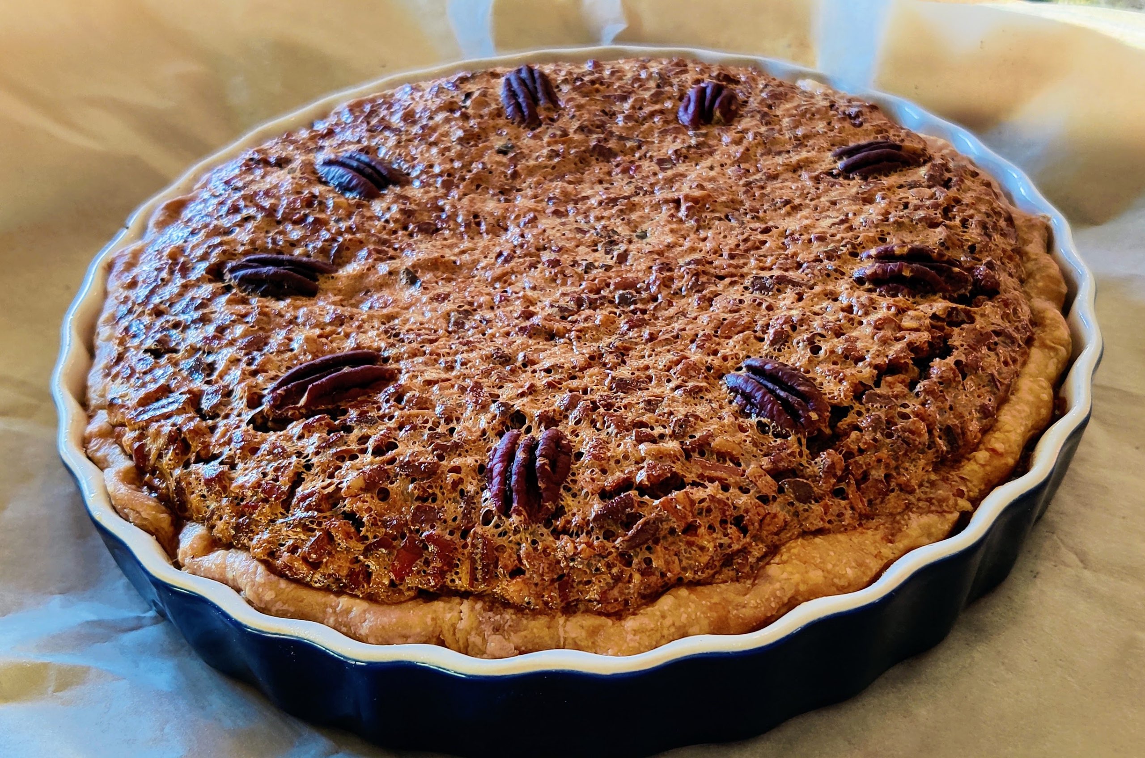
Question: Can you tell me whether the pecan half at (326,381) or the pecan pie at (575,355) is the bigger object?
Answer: The pecan pie.

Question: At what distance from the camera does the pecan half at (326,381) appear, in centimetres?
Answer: Approx. 32.7cm.

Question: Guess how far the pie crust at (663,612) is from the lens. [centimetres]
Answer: Approx. 29.3cm.

